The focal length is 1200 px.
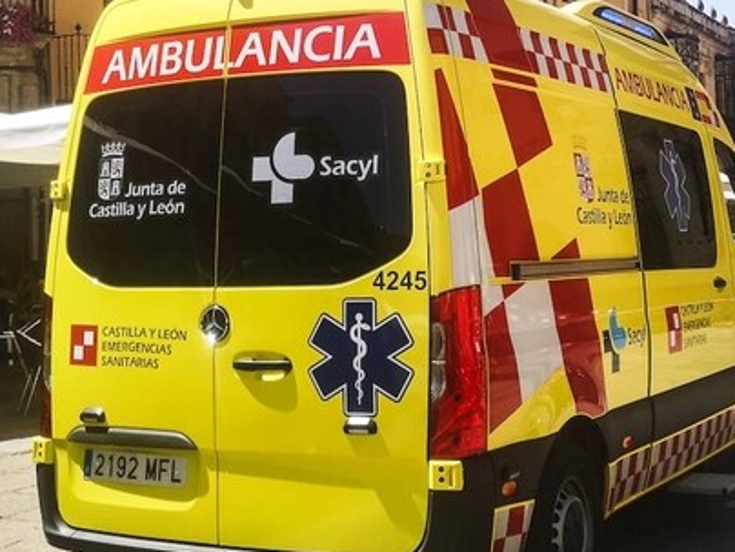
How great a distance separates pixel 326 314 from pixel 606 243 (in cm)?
156

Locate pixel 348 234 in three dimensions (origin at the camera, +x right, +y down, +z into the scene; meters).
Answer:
(-0.07, -0.15, 4.14)

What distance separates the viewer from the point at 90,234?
4658mm

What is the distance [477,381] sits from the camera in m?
4.00

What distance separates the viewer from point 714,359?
636 centimetres

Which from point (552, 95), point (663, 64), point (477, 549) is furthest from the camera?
point (663, 64)

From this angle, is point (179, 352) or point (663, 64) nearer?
point (179, 352)

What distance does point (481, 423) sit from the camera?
4.01m

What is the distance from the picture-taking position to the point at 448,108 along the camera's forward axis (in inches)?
161

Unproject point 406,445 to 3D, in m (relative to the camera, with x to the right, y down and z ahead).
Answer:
(0.13, 0.56, 3.99)

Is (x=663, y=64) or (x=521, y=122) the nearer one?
(x=521, y=122)

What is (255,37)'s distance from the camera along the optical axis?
4368mm

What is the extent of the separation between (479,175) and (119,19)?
5.40 ft

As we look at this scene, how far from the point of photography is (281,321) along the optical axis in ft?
13.7

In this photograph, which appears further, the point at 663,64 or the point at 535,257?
the point at 663,64

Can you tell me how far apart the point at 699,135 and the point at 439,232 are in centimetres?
316

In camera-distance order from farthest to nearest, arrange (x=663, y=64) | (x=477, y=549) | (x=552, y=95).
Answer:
(x=663, y=64), (x=552, y=95), (x=477, y=549)

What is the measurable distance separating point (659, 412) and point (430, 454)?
194 cm

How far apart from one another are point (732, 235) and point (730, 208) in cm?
17

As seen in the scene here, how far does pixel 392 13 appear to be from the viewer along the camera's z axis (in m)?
4.14

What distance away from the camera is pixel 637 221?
5.49 m

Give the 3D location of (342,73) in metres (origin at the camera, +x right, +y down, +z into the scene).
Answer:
(-0.09, -0.71, 4.20)

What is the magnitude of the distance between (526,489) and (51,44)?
15.9 m
